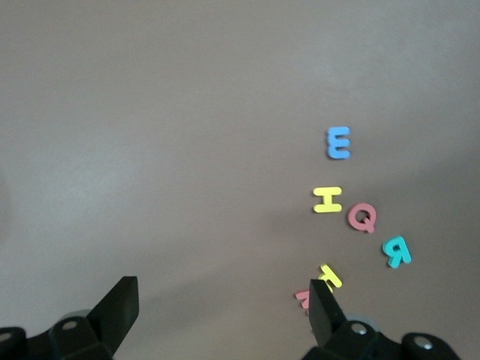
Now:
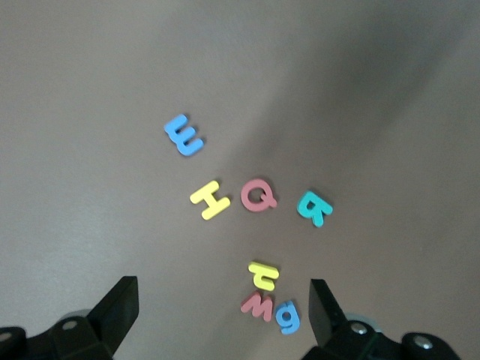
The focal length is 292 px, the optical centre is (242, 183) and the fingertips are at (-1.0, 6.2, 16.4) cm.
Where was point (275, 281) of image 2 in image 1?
[335, 289]
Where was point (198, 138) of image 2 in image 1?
[348, 150]
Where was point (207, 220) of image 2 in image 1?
[315, 213]
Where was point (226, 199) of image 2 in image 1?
[339, 206]
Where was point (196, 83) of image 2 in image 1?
[370, 111]
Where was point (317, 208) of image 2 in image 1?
[400, 253]
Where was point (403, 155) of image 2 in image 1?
out of view
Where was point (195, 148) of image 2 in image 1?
[341, 156]
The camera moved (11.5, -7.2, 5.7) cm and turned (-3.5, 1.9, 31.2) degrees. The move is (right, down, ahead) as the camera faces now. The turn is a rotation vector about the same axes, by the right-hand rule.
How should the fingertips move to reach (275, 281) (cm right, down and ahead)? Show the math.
Match in image 1: (335, 289)
Lens distortion: small
Without the rotation = (335, 289) rotated by (3.5, -1.9, -31.2) degrees = (359, 210)
Parallax in x = 359 - 275 = 84 px
Pixels from centre = 359 - 242 = 117 px
Depth = (focal length × move right - pixels from centre × move ahead) / parallax = (292 × 11.5 - 117 × 5.7) / 84 = (3358 - 666.9) / 84 = 2691.1 / 84 = 32.0 cm
Right of the camera ≈ 3.6 cm
Down from the camera ≈ 10.9 cm
Offset = (right, down, depth) - fingertips = (3.6, 10.9, 32.0) - (-1.0, 6.2, 16.4) = (4.6, 4.7, 15.6) cm
Is that point where the fingertips would close? no
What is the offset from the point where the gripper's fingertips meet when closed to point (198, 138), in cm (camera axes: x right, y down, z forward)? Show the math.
Match in image 1: (348, 150)
Lens distortion: small
Without the rotation = (348, 150) rotated by (3.5, -1.9, -31.2) degrees = (302, 85)
Parallax in x = 302 - 198 = 104 px
Pixels from centre = 302 - 242 = 60 px
Depth = (focal length × move right - pixels from centre × move ahead) / parallax = (292 × 11.5 - 60 × 5.7) / 104 = (3358 - 342) / 104 = 3016 / 104 = 29.0 cm
Right of the camera = (x - centre x) × depth / focal length = (198 - 242) × 29.0 / 292 = -4.4 cm
Down from the camera = (y - centre y) × depth / focal length = (138 - 183) × 29.0 / 292 = -4.5 cm
Offset = (right, down, depth) - fingertips = (-4.4, -4.5, 29.0) - (-1.0, 6.2, 16.4) = (-3.4, -10.7, 12.6) cm
Is that point where the fingertips would close? no
